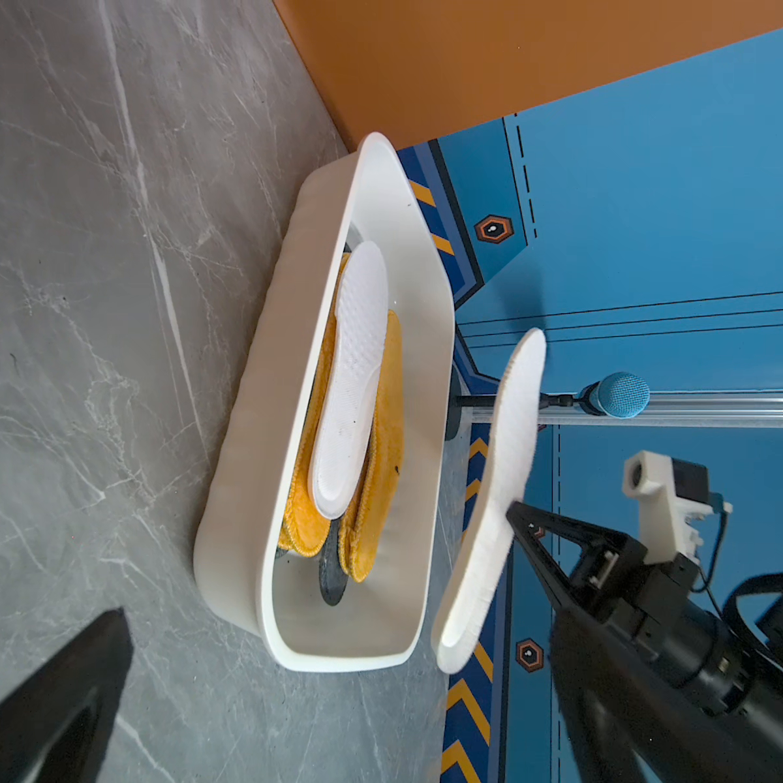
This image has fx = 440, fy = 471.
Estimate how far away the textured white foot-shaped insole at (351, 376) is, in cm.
34.8
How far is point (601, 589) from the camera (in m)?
0.296
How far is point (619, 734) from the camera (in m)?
0.079
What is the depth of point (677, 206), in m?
0.456
